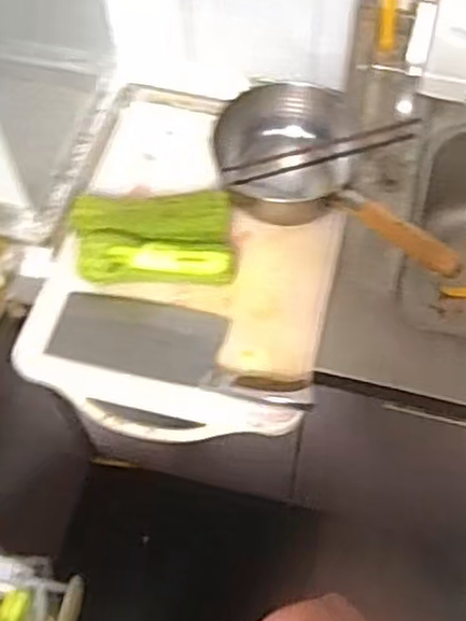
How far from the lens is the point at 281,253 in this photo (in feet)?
2.865

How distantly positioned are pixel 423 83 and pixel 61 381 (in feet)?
1.976

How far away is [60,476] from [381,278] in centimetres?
69.7

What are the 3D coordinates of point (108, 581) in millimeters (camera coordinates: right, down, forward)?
(-232, 502, 1478)

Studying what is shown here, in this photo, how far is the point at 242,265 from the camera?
34.24 inches

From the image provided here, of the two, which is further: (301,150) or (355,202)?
(301,150)

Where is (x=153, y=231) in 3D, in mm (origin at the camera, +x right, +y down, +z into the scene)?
(-88, -90, 835)

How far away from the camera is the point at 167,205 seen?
846 millimetres

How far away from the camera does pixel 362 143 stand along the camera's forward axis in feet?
2.931

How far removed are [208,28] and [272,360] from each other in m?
0.415

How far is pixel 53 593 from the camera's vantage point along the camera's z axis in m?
0.839

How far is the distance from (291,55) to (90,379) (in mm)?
456

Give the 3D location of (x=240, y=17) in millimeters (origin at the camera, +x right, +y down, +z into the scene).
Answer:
(10, -354, 875)

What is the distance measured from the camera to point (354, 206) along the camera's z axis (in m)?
0.834

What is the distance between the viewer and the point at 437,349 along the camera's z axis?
2.807 ft

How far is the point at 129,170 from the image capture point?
3.094 ft

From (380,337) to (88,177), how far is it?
15.92 inches

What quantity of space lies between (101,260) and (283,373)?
229 millimetres

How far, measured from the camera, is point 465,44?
0.940 metres
